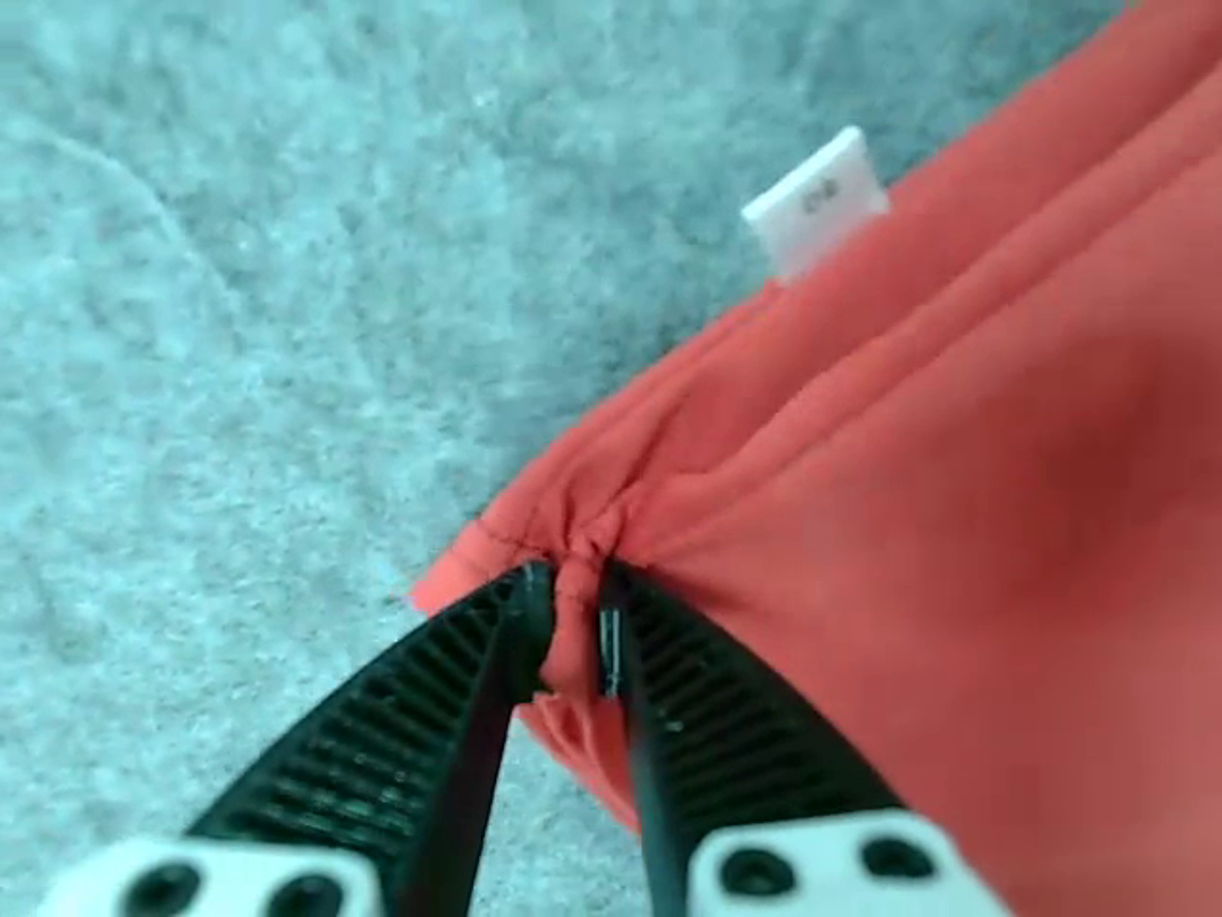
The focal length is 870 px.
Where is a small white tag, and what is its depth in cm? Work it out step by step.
Position in the image: (833, 191)
Endpoints: (794, 169), (846, 238)
Apparent size = sqrt((846 - 794)^2 + (238 - 169)^2) = 86 px
Real size: about 1.1 cm
Depth = focal length * real size / apparent size = 870 * 1.1 / 86 = 11.1 cm
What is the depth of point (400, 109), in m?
0.10
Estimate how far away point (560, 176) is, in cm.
10.7
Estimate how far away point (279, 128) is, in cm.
10.4
